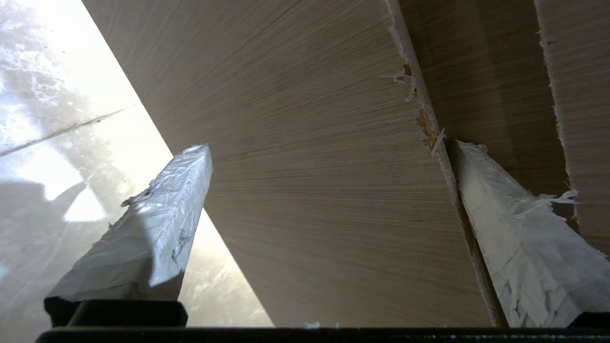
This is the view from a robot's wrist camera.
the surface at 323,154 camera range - 13.7 cm
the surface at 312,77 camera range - 12.0 cm
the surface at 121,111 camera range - 44.5 cm
